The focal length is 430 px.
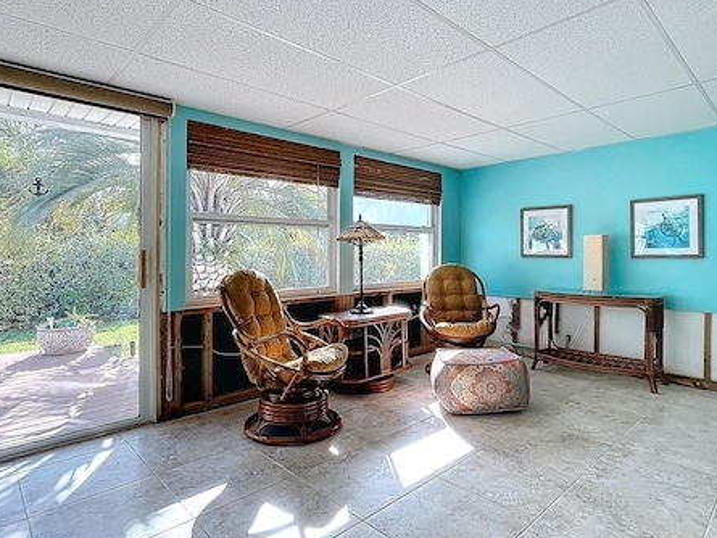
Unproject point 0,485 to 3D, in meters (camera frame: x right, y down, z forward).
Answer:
(-1.93, 1.16, 2.51)

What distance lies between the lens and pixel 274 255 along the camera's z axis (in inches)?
161

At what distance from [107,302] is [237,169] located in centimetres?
142

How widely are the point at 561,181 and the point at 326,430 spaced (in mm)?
3786

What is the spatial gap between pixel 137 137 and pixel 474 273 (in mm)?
3810

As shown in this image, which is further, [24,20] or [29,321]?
[29,321]

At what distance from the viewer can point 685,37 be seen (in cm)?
213

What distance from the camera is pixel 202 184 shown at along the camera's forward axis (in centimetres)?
361

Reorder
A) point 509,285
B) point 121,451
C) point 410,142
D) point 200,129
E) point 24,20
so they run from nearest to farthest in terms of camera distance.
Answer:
point 24,20, point 121,451, point 200,129, point 410,142, point 509,285

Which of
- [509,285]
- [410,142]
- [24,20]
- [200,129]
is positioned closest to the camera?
[24,20]

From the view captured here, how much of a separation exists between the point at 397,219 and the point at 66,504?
3.97 m

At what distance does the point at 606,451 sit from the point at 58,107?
4223 mm

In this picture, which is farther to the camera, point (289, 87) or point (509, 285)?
point (509, 285)

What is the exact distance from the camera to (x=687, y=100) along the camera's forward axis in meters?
3.06

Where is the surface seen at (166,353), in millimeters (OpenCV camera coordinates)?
(-1429, 623, 3357)

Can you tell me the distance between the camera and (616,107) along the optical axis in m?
3.24

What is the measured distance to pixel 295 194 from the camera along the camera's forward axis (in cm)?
420

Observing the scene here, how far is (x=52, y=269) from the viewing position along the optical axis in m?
2.97

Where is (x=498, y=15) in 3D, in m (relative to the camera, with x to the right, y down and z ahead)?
(0.67, -1.21, 1.96)

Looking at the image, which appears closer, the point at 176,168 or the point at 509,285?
the point at 176,168

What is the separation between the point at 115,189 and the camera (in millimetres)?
3226

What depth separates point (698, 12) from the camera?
6.19 feet

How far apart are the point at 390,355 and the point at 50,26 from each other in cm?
342
